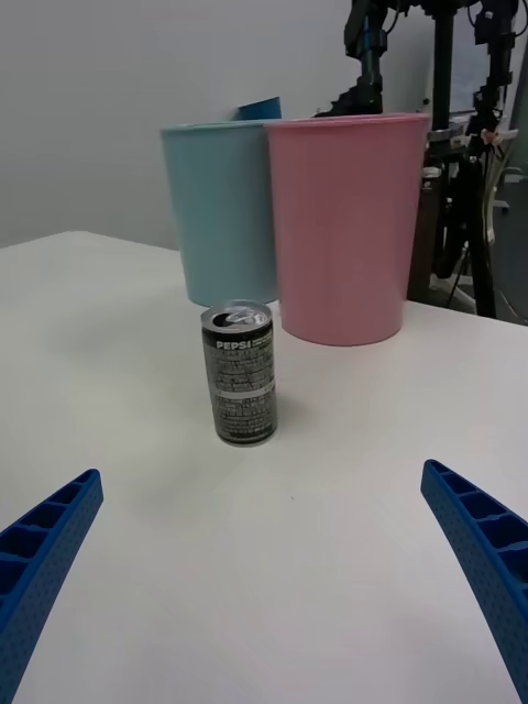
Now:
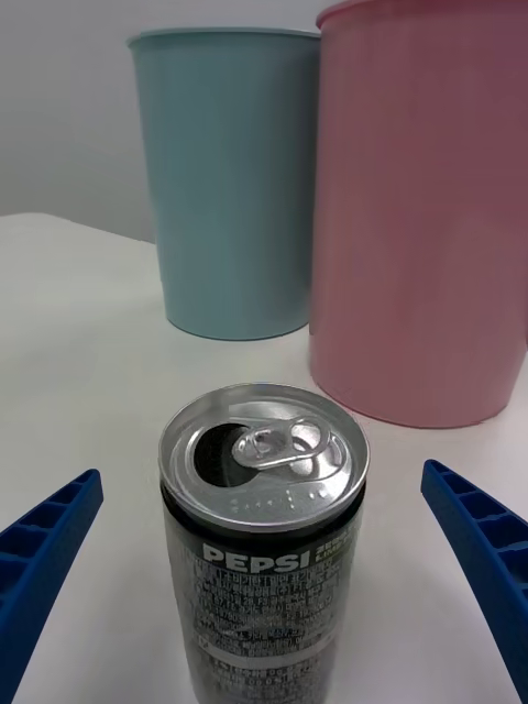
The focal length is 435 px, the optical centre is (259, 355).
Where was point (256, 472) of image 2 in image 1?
[233, 323]
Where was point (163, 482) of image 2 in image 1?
[203, 327]
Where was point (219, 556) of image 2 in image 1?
[221, 344]
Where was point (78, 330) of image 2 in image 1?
[134, 309]
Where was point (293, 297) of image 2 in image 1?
[270, 279]
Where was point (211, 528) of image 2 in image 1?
[219, 335]
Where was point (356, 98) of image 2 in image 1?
[285, 170]
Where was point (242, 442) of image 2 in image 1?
[229, 317]
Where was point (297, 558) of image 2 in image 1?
[245, 343]
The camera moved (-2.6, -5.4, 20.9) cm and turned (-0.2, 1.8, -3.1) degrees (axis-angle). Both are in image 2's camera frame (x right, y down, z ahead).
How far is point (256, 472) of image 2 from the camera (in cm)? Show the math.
Same point in image 1: (233, 323)
Lens distortion: small
With the camera's turn undone = (233, 323) rotated by (0.2, -1.8, 3.1) degrees = (221, 320)
Parallax in y = 320 - 472 = -152 px
Pixels from centre = 320 - 355 = -35 px
Depth = (focal length * move down - pixels from centre * move ahead) / parallax = (435 * (-5.4) - (-35) * 20.9) / (-152) = (-2349 - (-731.5)) / (-152) = -1617.5 / (-152) = 10.6 cm
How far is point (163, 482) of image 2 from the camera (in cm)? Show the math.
Same point in image 1: (203, 327)
Lens distortion: small
With the camera's turn undone = (203, 327) rotated by (0.2, -1.8, 3.1) degrees = (191, 322)
Parallax in y = 322 - 482 = -160 px
Pixels from centre = 322 - 355 = -33 px
Depth = (focal length * move down - pixels from centre * move ahead) / parallax = (435 * (-5.4) - (-33) * 20.9) / (-160) = (-2349 - (-689.7)) / (-160) = -1659.3 / (-160) = 10.4 cm
